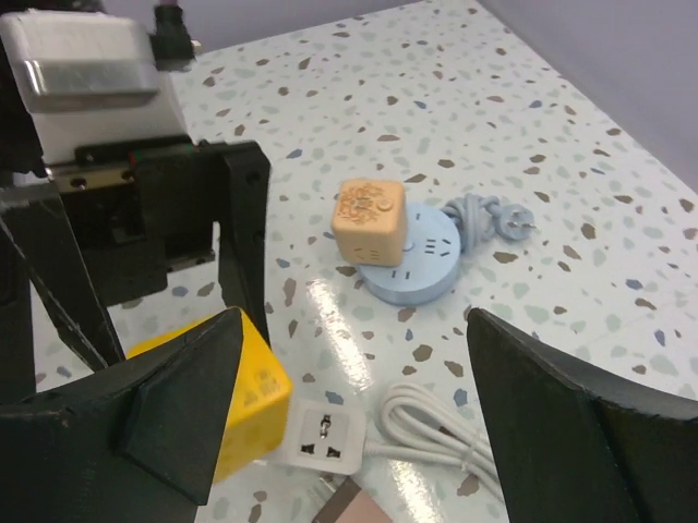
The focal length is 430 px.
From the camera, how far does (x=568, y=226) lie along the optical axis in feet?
1.52

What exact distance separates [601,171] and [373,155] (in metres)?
0.27

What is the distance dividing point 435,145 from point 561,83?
0.23 m

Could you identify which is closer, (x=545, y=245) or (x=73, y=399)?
(x=73, y=399)

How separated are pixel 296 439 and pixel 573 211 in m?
0.38

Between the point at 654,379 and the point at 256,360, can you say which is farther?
the point at 654,379

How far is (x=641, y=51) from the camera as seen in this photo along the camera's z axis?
0.52 meters

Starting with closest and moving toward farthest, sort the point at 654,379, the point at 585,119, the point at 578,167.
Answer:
the point at 654,379
the point at 578,167
the point at 585,119

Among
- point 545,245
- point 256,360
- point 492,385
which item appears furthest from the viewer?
point 545,245

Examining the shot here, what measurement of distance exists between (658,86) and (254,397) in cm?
59.9

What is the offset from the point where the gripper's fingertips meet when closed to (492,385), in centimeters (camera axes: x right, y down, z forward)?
(4.0, 1.5, -2.8)

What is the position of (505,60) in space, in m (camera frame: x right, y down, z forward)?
(0.216, -0.303, 0.621)

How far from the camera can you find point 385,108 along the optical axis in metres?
0.56

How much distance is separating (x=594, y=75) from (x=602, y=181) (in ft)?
0.66

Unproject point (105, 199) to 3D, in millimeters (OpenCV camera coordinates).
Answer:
(-117, -32, 197)

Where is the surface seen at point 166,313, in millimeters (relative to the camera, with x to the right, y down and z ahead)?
(-182, 43, 406)

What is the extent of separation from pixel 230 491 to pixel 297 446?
6.7 centimetres

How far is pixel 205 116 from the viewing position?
554mm

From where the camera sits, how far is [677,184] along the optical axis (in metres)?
0.49

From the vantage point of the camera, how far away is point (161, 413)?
0.293ft

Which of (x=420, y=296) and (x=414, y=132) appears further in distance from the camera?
(x=414, y=132)

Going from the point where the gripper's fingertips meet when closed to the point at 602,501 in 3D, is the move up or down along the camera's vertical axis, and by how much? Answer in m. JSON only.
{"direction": "down", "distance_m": 0.020}

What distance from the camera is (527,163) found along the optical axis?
51.0cm

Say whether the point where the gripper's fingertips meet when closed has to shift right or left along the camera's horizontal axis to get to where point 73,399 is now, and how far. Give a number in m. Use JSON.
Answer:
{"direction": "left", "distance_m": 0.047}

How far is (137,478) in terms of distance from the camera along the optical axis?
0.08 metres

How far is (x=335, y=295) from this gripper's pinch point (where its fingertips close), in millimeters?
269

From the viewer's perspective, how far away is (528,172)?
0.50m
